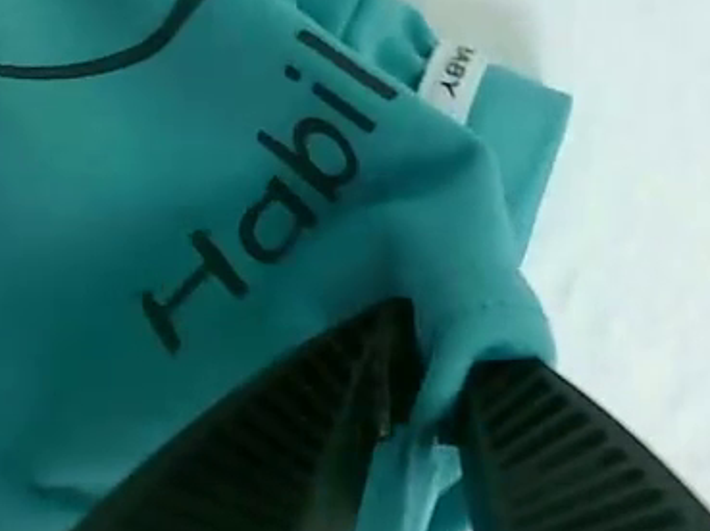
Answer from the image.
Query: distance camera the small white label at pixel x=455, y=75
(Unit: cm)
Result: 16 cm
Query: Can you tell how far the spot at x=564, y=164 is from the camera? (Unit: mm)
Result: 176 mm
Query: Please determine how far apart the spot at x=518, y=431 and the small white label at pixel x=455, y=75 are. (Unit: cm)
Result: 8 cm
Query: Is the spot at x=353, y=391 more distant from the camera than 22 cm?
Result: no
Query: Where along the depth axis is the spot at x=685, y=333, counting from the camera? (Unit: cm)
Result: 18 cm
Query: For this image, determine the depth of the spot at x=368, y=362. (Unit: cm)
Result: 12 cm
